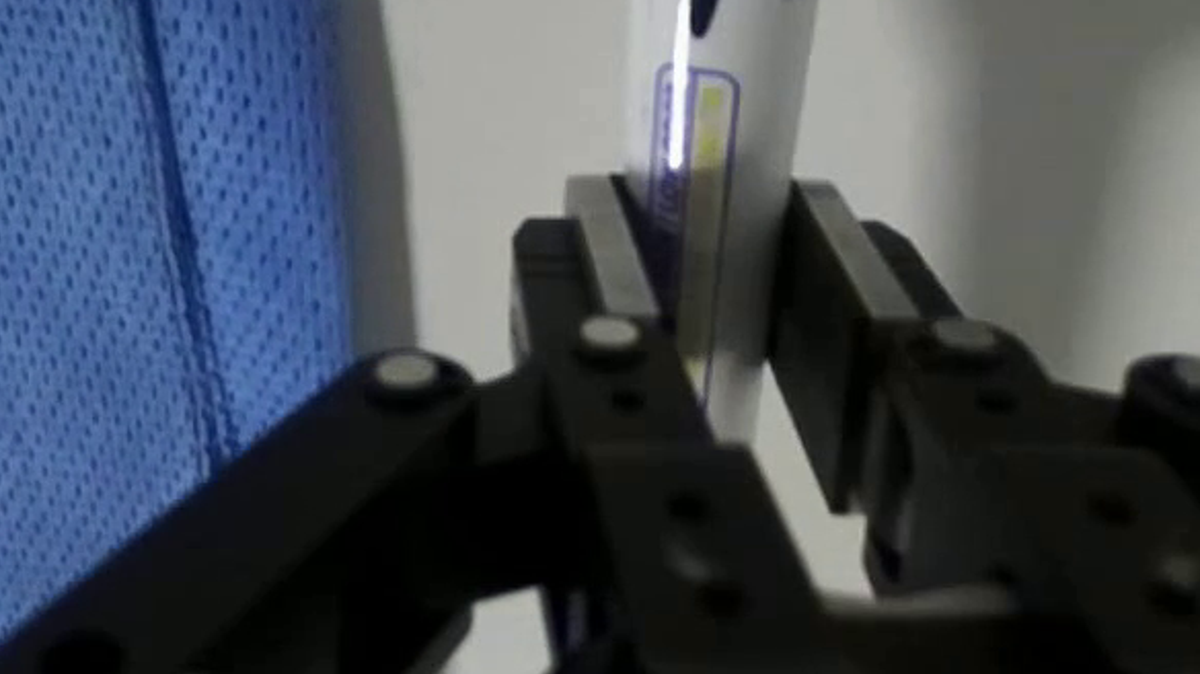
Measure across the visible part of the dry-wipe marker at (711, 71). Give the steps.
True size: about 1.8 cm
Opposite edges: (629, 61), (804, 83)
Size in the image = sqrt((804 - 629)^2 + (83 - 61)^2) = 176 px
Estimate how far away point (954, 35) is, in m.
0.20
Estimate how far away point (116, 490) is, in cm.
25.9
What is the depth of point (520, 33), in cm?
21.5
